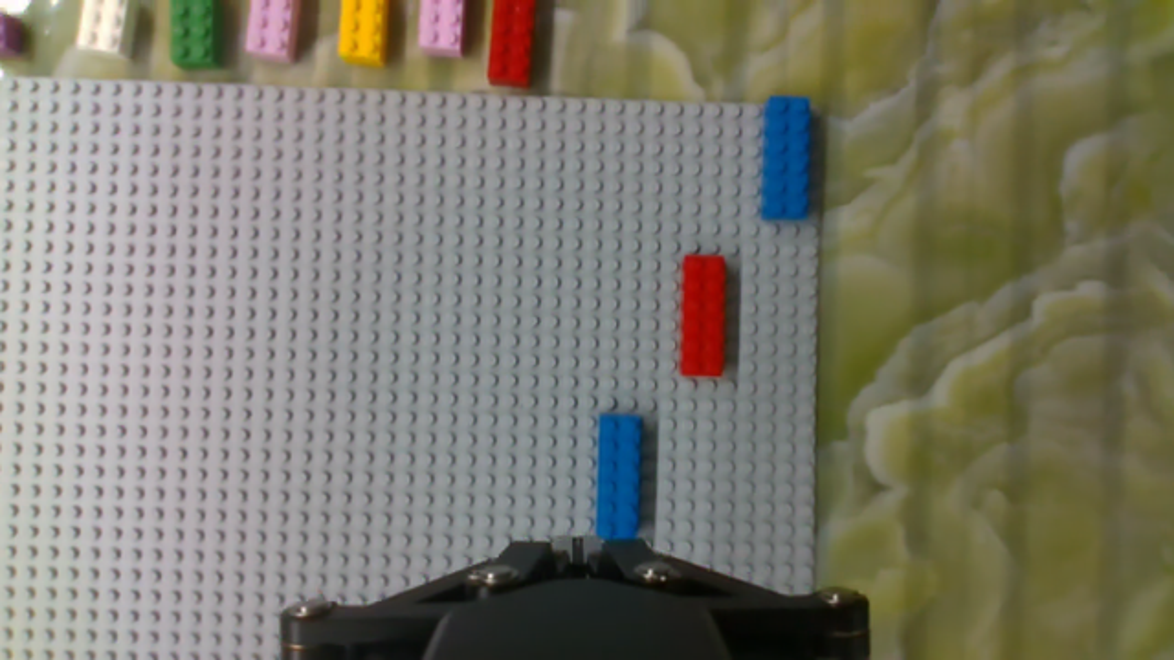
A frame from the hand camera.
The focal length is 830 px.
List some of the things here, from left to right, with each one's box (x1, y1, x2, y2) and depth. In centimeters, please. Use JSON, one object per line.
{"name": "gray studded baseplate", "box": [0, 79, 818, 658], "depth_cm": 32.6}
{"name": "purple toy brick", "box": [0, 15, 24, 59], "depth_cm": 32.3}
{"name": "blue toy brick", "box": [596, 414, 642, 539], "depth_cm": 32.2}
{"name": "red toy brick", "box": [681, 255, 726, 378], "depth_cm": 32.3}
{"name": "blue toy brick", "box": [761, 97, 813, 220], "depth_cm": 32.5}

